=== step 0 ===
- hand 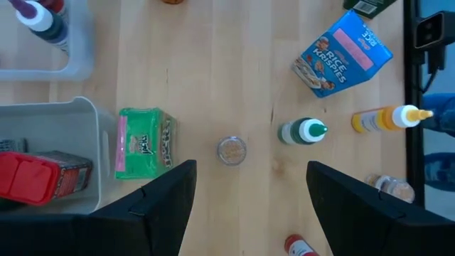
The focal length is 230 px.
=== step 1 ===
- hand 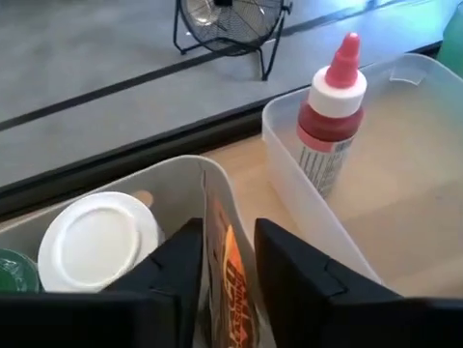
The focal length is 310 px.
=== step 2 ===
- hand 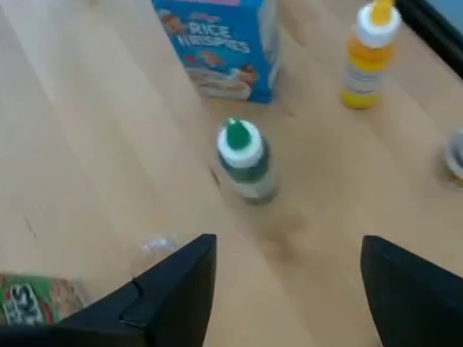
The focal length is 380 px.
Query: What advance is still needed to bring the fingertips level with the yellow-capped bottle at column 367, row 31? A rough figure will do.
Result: approx. 7 inches
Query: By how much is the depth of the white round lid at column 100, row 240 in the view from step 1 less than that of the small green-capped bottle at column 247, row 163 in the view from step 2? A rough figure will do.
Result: 5 inches
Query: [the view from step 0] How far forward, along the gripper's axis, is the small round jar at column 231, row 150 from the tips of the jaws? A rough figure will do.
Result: approx. 7 inches
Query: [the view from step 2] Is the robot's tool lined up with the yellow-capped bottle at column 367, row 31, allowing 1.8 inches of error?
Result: no
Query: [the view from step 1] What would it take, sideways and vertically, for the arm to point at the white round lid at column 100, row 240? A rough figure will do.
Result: left 2 inches and down 0 inches
